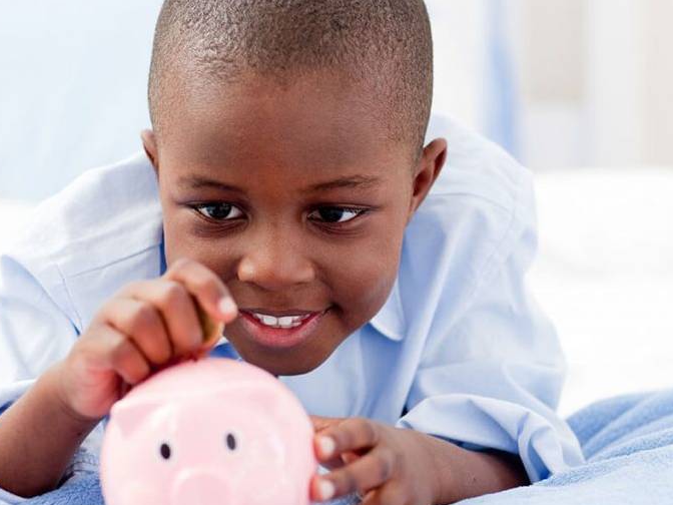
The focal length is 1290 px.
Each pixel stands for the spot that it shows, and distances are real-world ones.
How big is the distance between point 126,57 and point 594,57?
1.31 metres

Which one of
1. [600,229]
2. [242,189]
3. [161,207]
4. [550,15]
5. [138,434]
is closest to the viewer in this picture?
[138,434]

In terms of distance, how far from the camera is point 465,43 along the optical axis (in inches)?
96.2

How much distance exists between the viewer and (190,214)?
1.03 meters

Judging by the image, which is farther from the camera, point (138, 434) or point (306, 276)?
point (306, 276)

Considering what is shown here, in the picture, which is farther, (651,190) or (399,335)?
(651,190)

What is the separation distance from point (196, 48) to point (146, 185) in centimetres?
25

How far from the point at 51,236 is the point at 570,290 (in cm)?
99

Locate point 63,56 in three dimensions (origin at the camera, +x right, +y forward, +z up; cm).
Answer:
(-48, 225, 34)

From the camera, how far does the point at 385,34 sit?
106 centimetres

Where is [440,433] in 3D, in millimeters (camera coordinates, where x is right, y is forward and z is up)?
(91, 1134, -158)

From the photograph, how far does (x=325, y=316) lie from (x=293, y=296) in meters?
0.07

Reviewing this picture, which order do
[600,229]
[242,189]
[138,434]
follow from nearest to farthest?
[138,434], [242,189], [600,229]

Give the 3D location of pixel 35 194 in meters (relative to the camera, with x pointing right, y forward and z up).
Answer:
(-0.52, 2.21, 0.10)

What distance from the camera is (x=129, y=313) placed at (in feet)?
2.75

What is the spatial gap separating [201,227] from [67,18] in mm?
1351

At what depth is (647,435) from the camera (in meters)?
1.16

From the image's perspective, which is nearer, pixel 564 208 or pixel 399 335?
pixel 399 335

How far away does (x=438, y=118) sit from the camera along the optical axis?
1.34 metres

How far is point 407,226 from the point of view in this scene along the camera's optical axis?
1.29 meters

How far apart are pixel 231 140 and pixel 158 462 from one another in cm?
30

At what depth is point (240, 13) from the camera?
1.01 m

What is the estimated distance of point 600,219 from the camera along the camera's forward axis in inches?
83.5
